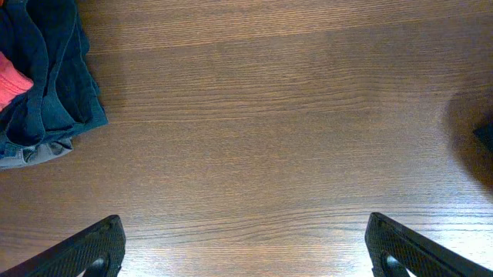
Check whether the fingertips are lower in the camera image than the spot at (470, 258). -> No.
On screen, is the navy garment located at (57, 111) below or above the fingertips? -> The navy garment located at (57, 111) appears above the fingertips in the image.
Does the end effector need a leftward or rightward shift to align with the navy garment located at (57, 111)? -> That's left.
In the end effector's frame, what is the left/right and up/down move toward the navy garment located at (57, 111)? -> Shift 224 mm left and 27 mm down.
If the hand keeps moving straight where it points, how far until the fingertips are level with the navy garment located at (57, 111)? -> Roughly 207 mm.
